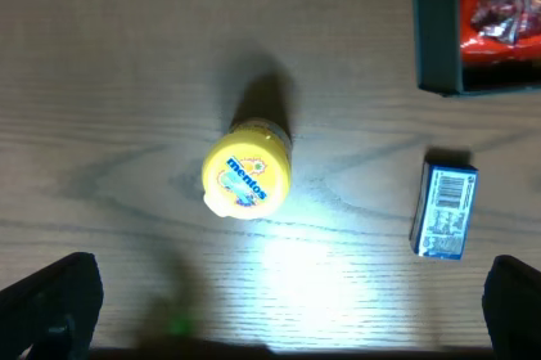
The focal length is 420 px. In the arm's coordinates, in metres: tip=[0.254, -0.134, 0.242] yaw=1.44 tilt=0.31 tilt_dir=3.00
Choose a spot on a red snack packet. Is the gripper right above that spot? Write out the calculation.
Red snack packet: pixel (526, 23)
Spot straight below the gripper: (285, 130)
Gap right in the picture: about 0.161 m
Gap up in the picture: about 0.080 m
Picture right, in the arm's axes = (cos(yaw), sin(yaw)) = (cos(1.44), sin(1.44)) = (0.130, 0.991)
Picture up, in the arm's axes = (-sin(yaw), cos(yaw)) = (-0.991, 0.130)
Move = gap right * picture right + gap up * picture up = 0.161 * (0.130, 0.991) + 0.080 * (-0.991, 0.130) = (-0.058, 0.170) m
Target = tip + move = (0.254, -0.134) + (-0.058, 0.170) = (0.196, 0.036) m
Length of the move = sqrt((-0.058)^2 + 0.170^2) = 0.180 m
Lined up (within 0.02 m)? 0.180 >= 0.02, so no
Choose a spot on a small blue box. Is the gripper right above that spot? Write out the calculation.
Small blue box: pixel (449, 181)
Spot straight below the gripper: (285, 130)
Gap right in the picture: about 0.128 m
Gap up in the picture: about -0.040 m
Picture right, in the arm's axes = (cos(yaw), sin(yaw)) = (cos(1.44), sin(1.44)) = (0.130, 0.991)
Picture up, in the arm's axes = (-sin(yaw), cos(yaw)) = (-0.991, 0.130)
Move = gap right * picture right + gap up * picture up = 0.128 * (0.130, 0.991) + (-0.040) * (-0.991, 0.130) = (0.056, 0.122) m
Target = tip + move = (0.254, -0.134) + (0.056, 0.122) = (0.310, -0.012) m
Length of the move = sqrt(0.056^2 + 0.122^2) = 0.134 m
Lined up (within 0.02 m)? 0.134 >= 0.02, so no
